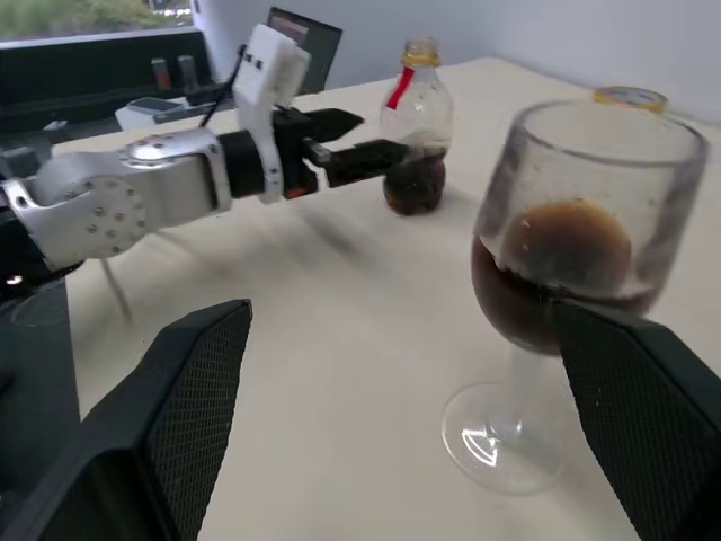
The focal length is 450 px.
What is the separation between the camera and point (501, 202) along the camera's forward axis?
0.550 ft

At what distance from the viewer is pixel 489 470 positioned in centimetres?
24.9

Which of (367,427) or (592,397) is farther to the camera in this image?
(367,427)

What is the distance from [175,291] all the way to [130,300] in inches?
1.43

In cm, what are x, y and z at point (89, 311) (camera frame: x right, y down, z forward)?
(-21.4, 3.2, 35.6)

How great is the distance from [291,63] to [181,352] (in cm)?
27.5

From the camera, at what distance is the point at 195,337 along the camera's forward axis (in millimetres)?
72

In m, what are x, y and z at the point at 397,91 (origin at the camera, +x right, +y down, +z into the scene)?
(0.038, -0.157, 0.387)

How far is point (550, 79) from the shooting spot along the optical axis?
2.606ft

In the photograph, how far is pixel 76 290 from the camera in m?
0.373

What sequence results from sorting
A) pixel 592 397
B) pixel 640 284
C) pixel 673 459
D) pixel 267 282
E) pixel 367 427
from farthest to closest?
pixel 267 282
pixel 367 427
pixel 640 284
pixel 592 397
pixel 673 459

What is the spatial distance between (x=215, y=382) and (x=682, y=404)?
0.241 ft

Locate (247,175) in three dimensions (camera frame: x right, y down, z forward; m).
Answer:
(-0.081, -0.073, 0.338)

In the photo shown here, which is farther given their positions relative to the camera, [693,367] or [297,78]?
[297,78]

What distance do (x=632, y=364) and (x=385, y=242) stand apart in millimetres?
348

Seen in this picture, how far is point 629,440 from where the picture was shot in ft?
0.243

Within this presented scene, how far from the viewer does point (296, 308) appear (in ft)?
1.169

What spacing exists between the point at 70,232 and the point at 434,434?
0.261m

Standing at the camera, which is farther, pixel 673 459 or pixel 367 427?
pixel 367 427

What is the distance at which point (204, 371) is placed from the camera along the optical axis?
0.243 ft

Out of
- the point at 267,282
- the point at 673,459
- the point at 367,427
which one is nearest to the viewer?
the point at 673,459

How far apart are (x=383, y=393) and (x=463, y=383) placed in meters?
0.054

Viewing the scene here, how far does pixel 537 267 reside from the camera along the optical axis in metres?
0.159
